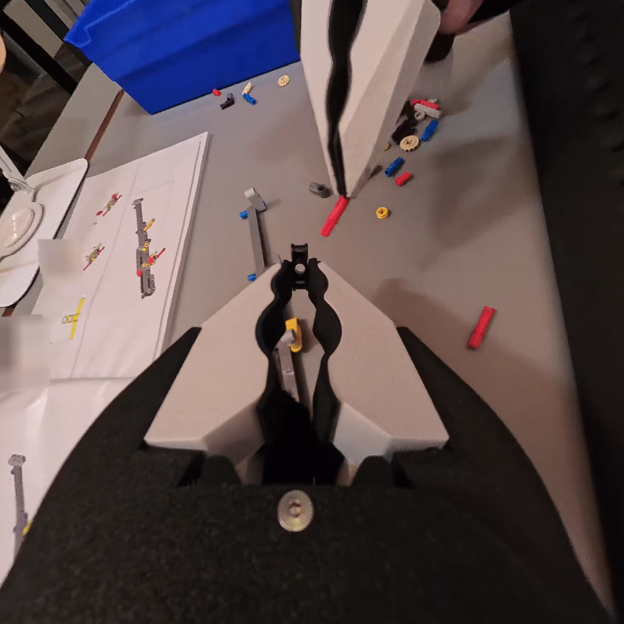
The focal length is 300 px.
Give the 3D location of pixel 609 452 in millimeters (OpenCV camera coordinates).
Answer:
(113, 53, 122)

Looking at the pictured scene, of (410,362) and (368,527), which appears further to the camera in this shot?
(410,362)

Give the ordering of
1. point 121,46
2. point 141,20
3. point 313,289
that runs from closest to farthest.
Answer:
point 313,289 → point 141,20 → point 121,46

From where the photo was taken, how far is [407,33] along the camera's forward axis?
9.5 cm

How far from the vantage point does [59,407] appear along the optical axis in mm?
229

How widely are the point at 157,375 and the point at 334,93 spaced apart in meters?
0.126

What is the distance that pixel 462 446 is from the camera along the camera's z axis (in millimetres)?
66

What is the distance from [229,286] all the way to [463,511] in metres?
0.208

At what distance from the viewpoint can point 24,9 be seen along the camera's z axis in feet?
9.801

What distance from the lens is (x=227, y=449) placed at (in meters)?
0.065

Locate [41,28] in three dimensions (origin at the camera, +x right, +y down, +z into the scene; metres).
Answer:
(-3.047, -3.178, 3.140)

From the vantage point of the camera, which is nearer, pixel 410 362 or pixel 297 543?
pixel 297 543

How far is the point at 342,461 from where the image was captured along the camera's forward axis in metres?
0.162

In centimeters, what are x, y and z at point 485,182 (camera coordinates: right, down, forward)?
(10.8, -8.2, 19.0)

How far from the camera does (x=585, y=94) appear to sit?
6.57 inches

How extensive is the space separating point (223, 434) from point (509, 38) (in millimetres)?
325

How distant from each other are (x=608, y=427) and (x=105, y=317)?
1.096 feet

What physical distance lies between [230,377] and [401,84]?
114 millimetres

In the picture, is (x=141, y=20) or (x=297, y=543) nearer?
(x=297, y=543)

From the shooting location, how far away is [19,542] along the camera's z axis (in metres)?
0.208

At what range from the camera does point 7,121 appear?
2620 millimetres

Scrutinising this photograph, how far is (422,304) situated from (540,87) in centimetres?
15.3

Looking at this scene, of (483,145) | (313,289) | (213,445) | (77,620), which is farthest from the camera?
(483,145)
